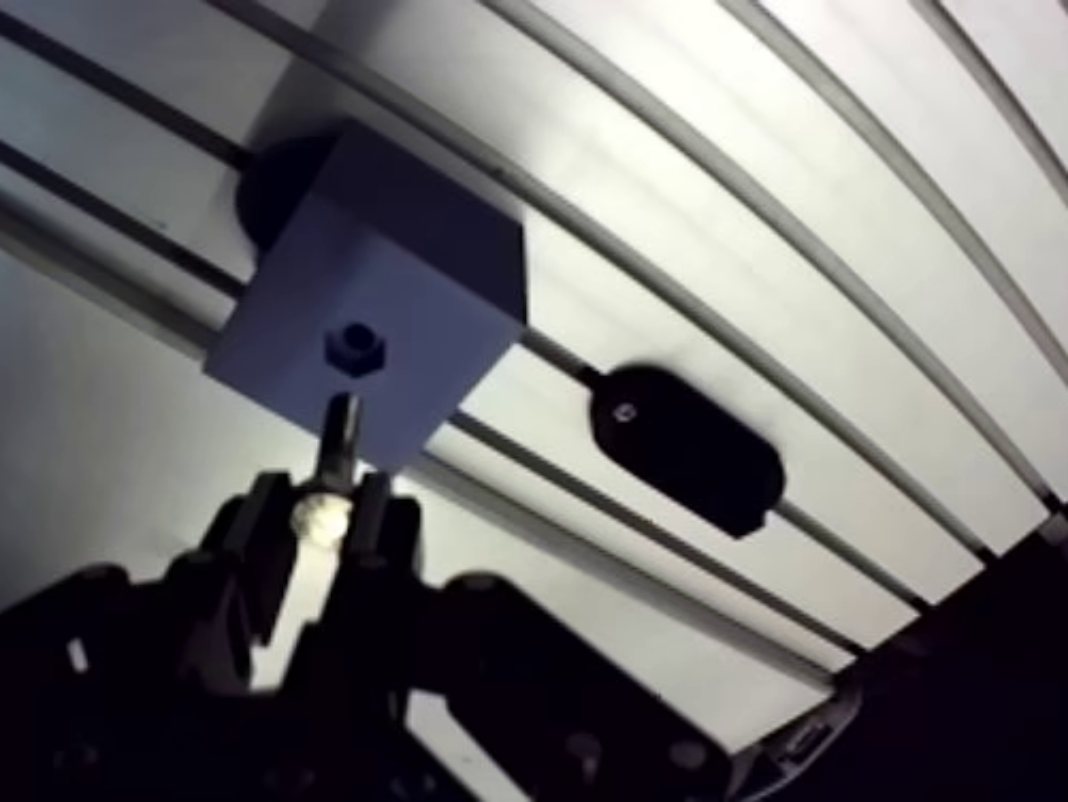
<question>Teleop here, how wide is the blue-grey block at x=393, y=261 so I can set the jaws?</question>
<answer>around 7 centimetres</answer>
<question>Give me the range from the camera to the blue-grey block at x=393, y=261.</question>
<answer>around 23 centimetres</answer>
